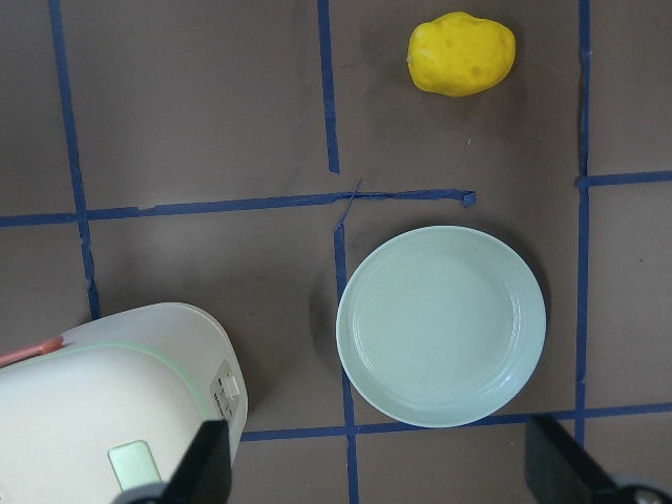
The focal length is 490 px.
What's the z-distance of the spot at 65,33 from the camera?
43.9cm.
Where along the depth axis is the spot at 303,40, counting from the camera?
44.2cm.
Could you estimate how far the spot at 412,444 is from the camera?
50.6cm.
